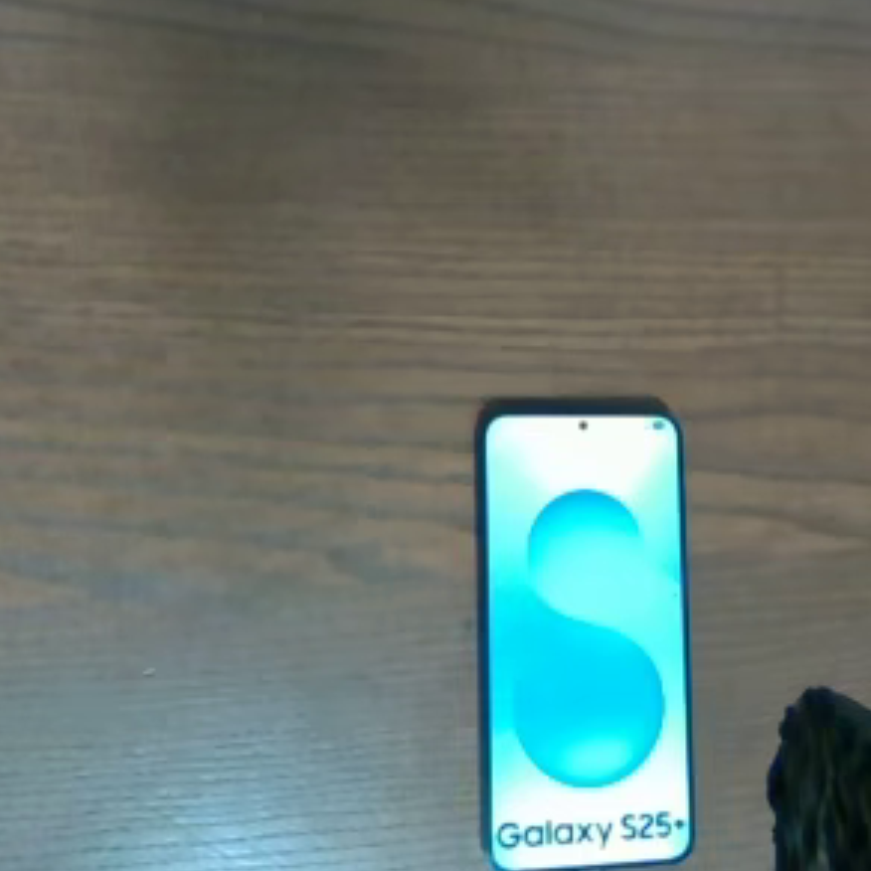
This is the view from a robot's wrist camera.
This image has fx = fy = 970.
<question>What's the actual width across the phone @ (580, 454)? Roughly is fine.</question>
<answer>Approx. 7 centimeters</answer>
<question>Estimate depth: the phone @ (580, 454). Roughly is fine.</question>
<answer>Approx. 34 centimeters</answer>
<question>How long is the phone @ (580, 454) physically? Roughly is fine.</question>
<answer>Approx. 16 centimeters</answer>
